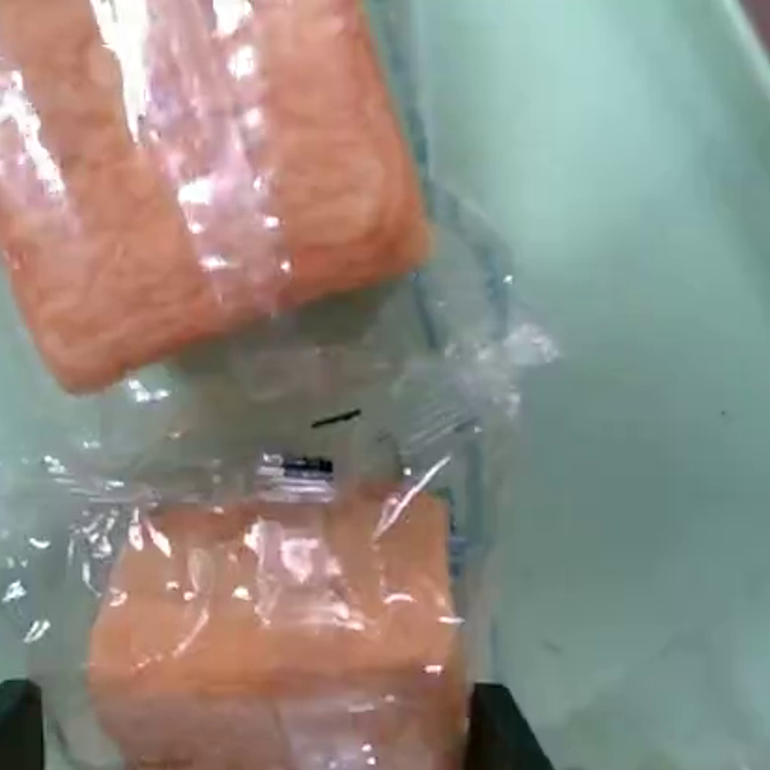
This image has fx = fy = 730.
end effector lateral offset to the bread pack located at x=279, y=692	0.2 in to the right.
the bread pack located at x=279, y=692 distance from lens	4.9 in.
